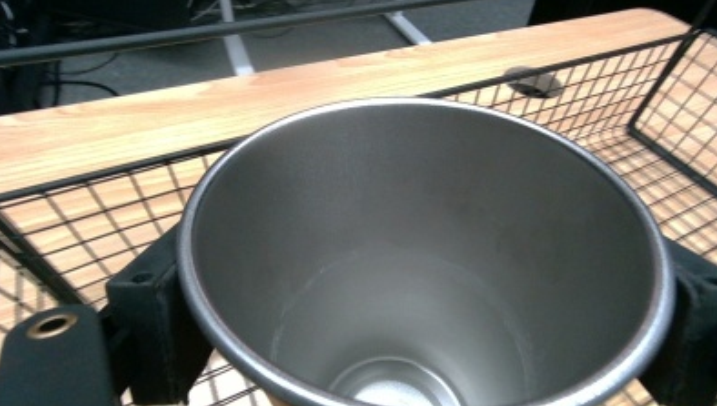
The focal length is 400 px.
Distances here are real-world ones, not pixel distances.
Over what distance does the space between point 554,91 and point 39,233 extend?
0.366 m

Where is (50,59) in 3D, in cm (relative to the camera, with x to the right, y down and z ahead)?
(-8.2, -3.8, 10.5)

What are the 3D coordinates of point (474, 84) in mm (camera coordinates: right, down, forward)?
(56, -57, 189)

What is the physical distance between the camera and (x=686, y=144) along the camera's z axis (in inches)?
11.27

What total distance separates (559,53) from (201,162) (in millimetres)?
332

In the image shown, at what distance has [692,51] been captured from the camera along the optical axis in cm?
38.7

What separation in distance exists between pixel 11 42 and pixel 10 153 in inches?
54.49

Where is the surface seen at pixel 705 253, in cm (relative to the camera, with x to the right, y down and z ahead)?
(19.6, 2.9, 21.9)

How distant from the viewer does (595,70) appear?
354mm

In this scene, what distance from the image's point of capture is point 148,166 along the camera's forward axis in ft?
0.464

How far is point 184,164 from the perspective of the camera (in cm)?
24.7

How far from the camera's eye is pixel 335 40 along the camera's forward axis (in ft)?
5.281

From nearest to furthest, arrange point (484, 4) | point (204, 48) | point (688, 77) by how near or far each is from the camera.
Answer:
1. point (688, 77)
2. point (204, 48)
3. point (484, 4)

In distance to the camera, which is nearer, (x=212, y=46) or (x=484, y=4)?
(x=212, y=46)

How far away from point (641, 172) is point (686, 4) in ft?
3.637

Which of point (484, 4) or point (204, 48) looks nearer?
point (204, 48)

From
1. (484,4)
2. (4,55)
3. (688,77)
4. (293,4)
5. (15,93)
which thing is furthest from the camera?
(484,4)

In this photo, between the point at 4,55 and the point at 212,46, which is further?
the point at 212,46

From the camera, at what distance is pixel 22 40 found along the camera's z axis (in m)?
1.273

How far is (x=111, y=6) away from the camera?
4.458ft

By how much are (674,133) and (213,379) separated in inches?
13.79

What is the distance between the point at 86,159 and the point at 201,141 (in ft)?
0.223

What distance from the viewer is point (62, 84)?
51.86 inches
